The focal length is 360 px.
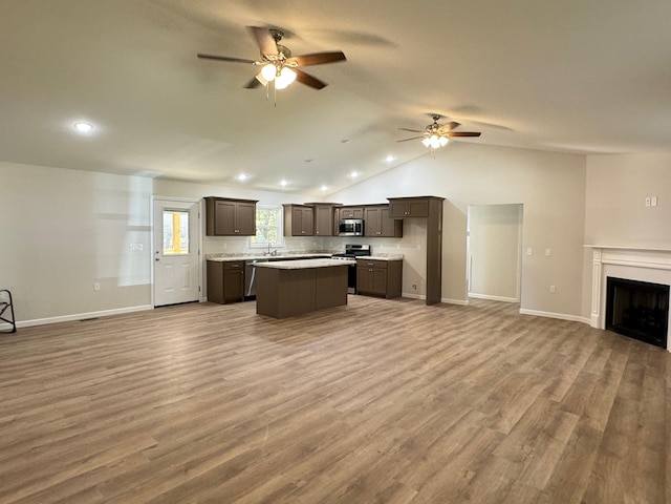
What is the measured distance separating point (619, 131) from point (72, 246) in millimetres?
7837

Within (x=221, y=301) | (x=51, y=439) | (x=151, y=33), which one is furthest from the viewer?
(x=221, y=301)

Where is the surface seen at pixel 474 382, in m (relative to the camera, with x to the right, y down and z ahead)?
(1.38, 1.30, 3.57)

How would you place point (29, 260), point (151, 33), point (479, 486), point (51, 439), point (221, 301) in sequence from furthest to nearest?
point (221, 301), point (29, 260), point (151, 33), point (51, 439), point (479, 486)

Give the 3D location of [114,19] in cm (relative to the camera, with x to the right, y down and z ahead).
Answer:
(-183, -193, 297)

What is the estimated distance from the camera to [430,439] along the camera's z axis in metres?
2.59

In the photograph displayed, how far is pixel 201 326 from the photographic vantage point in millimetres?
5656

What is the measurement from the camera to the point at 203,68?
3.82 metres

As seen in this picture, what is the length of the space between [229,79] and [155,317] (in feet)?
13.9

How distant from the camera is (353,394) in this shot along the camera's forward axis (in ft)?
10.8

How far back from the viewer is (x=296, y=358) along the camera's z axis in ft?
13.8

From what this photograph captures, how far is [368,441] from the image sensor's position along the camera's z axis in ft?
8.38

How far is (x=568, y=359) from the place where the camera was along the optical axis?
4.27m

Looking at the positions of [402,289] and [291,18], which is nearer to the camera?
[291,18]

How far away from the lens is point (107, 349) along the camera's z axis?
4516 millimetres

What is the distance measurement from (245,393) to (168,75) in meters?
3.38

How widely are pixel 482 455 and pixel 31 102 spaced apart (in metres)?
5.53

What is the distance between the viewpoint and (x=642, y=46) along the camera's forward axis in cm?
203

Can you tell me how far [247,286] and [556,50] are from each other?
22.1ft

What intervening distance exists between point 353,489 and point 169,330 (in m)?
4.26

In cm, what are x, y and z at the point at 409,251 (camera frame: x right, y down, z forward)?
(174, -1, 846)

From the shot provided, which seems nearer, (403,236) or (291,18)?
(291,18)

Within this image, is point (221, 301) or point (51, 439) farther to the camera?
point (221, 301)
